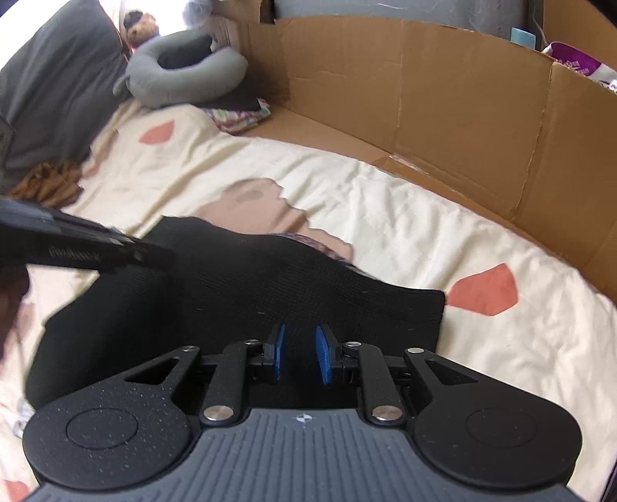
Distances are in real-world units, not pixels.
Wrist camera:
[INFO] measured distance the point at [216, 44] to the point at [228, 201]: 486 millimeters
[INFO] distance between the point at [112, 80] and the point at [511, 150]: 778 millimeters
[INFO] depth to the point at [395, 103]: 352 millimeters
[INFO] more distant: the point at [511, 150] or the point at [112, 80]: the point at [112, 80]
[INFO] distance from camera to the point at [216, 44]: 508 millimeters
